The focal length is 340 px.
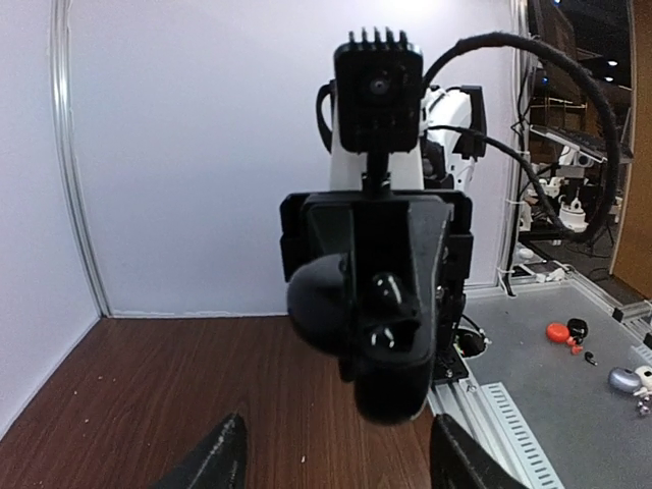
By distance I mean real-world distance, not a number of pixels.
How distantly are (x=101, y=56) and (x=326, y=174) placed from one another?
0.583 m

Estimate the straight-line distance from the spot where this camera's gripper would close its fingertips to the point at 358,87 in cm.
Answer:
12.5

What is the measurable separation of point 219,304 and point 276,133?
1.334ft

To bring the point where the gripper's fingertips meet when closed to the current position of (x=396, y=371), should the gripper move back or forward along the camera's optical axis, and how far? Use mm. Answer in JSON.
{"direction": "back", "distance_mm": 17}

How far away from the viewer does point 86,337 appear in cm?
62.2

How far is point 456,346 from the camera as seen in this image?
584mm

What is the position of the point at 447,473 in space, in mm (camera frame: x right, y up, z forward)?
(30, -58, 76)

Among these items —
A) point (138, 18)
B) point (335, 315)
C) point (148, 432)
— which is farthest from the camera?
point (138, 18)

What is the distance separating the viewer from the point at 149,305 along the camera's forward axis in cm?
76.6

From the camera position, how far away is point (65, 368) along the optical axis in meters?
0.517

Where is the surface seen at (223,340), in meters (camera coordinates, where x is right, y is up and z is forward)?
(-0.217, -0.167, 0.631)

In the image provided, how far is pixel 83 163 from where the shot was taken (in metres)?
0.631

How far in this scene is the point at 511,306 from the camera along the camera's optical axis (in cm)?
69.3

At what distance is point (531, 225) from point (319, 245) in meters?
1.279

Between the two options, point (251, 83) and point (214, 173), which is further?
point (214, 173)

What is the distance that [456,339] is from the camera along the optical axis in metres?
0.603

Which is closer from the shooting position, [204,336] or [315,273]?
[315,273]

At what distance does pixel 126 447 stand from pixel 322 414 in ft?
0.963

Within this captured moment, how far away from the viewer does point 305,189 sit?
68.2 centimetres

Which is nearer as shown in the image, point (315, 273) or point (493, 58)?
point (315, 273)

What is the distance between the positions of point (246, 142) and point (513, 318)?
0.657 metres

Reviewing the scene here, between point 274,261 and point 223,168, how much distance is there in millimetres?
226

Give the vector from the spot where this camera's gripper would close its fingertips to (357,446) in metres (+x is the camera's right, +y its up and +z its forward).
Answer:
(0.028, -0.197, 0.307)

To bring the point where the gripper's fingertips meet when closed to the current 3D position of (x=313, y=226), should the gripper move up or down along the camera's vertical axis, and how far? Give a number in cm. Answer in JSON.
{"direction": "up", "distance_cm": 6.5}

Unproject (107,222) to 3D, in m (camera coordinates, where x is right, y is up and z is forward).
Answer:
(-0.536, 0.077, 0.686)

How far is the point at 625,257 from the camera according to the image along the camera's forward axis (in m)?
2.219

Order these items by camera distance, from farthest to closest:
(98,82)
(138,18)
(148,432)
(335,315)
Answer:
(98,82), (138,18), (148,432), (335,315)
